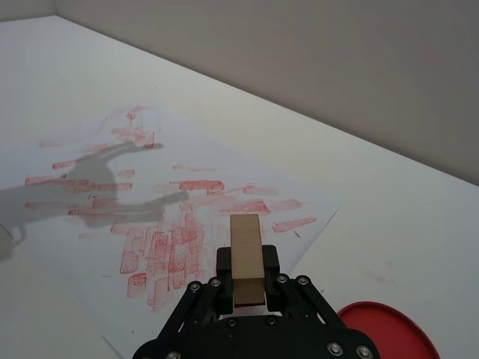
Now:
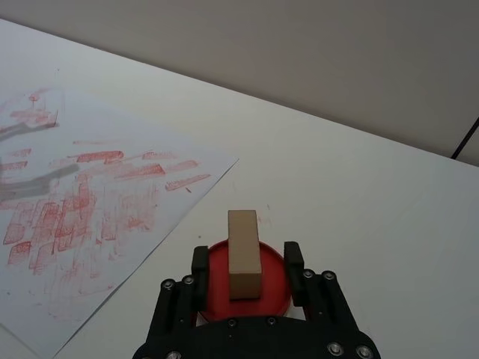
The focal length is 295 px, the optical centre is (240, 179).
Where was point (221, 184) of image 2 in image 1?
[328, 230]
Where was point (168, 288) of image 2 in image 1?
on the gripper
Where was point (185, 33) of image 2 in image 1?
[280, 62]
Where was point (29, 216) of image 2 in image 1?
[141, 245]
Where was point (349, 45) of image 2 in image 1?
[468, 92]
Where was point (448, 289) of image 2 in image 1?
out of view
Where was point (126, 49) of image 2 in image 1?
[212, 72]
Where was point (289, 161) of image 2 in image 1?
[396, 210]
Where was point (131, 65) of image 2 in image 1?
[218, 88]
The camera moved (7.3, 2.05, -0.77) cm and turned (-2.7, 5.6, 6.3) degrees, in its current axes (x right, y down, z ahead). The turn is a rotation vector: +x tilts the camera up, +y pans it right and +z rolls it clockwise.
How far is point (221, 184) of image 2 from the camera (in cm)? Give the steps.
Match in image 1: (328, 230)
Lens distortion: small
Corrected for the turn = (328, 230) rotated by (2.7, -5.6, -6.3) degrees = (301, 207)
Shift in x = 301 − 221 = 80 px
Pixels from centre = 301 − 240 = 61 px
Depth = (focal length × move right − pixels from centre × move ahead) ÷ shift = (295 × 7.3 − 61 × (-0.77)) ÷ 80 = (2153.5 − (-46.97)) ÷ 80 = 2200.47 ÷ 80 = 27.5 cm
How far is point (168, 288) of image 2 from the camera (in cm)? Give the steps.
Match in image 1: it moves with the camera, so can't triangulate
Depth ≈ 14.3 cm
